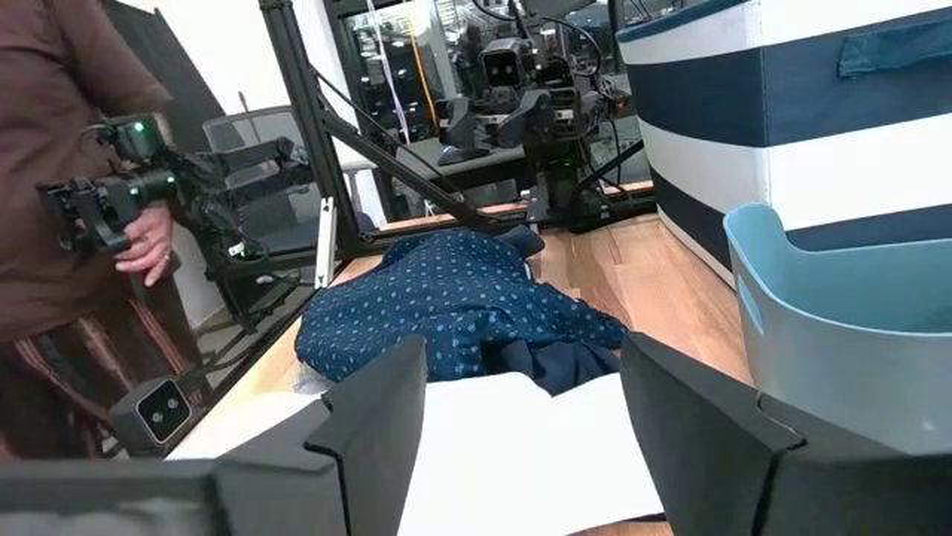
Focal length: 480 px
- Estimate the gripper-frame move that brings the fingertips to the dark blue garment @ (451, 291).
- 3.6 centimetres left / 9.9 centimetres down / 26.7 centimetres forward
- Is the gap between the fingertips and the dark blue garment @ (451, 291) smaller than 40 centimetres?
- yes
